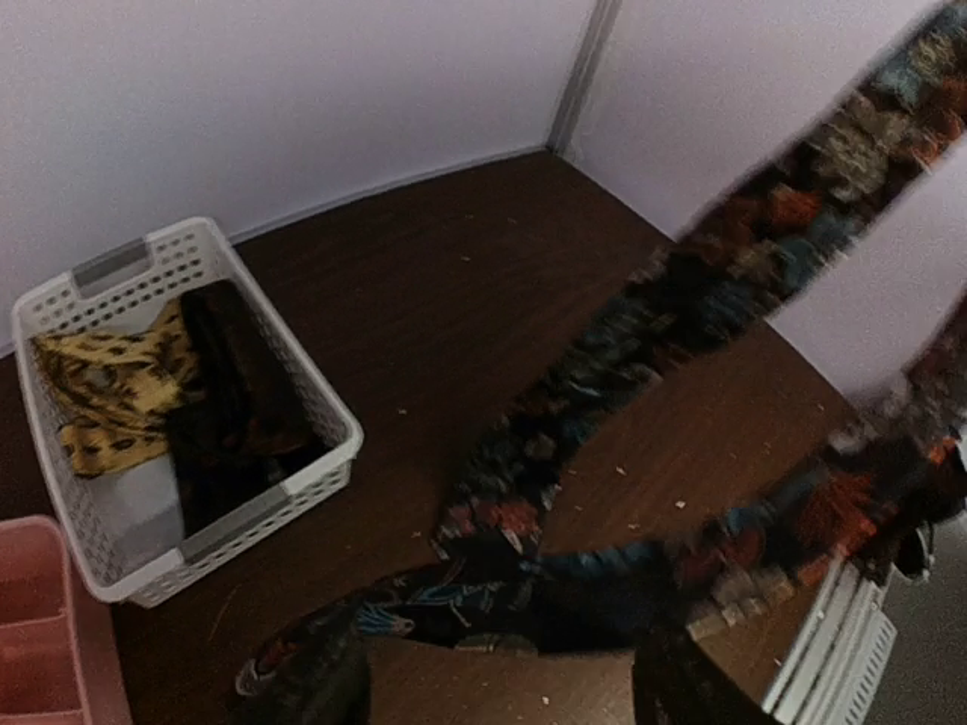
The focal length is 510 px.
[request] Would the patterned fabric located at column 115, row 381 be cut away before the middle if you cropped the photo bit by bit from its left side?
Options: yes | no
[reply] yes
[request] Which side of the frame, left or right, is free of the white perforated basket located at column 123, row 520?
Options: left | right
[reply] right
